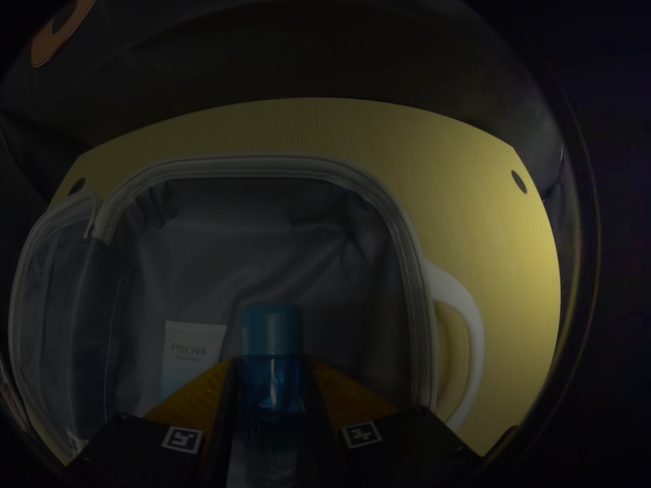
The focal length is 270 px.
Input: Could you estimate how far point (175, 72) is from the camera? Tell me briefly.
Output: Estimated at 0.292m.
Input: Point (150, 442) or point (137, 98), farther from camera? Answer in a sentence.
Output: That would be point (137, 98).
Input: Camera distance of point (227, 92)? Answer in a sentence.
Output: It's roughly 0.374m from the lens.
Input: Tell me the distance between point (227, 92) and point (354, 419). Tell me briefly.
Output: About 0.506m apart.
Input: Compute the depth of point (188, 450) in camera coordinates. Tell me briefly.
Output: Somewhere near 0.047m.
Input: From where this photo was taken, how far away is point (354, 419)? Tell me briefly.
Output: About 0.079m.
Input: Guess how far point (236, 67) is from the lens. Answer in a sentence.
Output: It's about 0.336m away.
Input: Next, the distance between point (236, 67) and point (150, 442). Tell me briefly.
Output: Straight line: 0.506m.
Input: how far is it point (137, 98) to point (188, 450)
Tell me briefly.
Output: About 0.512m apart.
